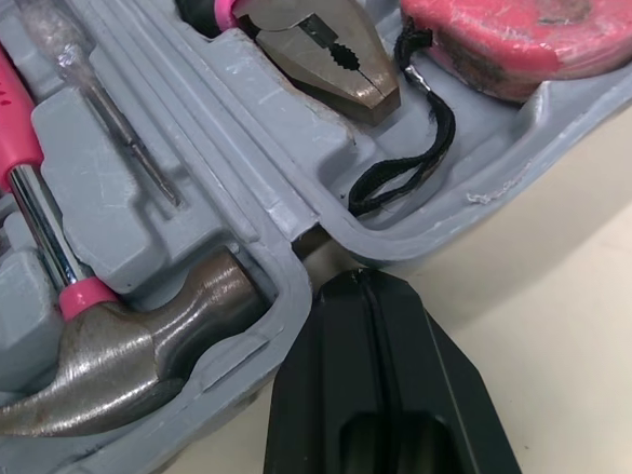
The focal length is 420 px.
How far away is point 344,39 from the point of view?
107mm

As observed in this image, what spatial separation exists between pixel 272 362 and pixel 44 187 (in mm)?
82

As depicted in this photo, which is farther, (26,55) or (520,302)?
(26,55)

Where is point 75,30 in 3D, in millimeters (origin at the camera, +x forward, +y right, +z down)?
(132, -75, -64)

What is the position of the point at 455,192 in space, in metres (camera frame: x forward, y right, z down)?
(0.086, 0.028, -0.009)

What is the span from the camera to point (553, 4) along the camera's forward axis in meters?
0.093

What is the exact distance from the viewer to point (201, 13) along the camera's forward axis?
0.398ft

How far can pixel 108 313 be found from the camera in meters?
0.094

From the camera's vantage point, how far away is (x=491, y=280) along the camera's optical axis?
0.355ft

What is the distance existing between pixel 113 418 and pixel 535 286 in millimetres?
102

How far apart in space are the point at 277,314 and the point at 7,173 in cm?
9.0

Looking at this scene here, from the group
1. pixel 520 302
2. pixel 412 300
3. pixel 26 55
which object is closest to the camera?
pixel 412 300

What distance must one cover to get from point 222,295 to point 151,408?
0.027 m

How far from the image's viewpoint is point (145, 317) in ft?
0.306

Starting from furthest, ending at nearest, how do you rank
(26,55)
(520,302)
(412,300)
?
1. (26,55)
2. (520,302)
3. (412,300)

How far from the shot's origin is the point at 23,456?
10.1cm

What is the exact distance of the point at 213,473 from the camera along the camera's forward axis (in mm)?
102

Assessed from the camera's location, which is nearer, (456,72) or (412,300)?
(412,300)

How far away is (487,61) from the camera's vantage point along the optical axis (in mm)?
98

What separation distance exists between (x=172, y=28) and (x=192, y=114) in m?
0.033

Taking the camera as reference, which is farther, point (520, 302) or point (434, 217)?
point (520, 302)

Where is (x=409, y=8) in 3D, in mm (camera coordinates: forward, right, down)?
(108, 24, -58)

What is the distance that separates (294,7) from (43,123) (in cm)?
7.6
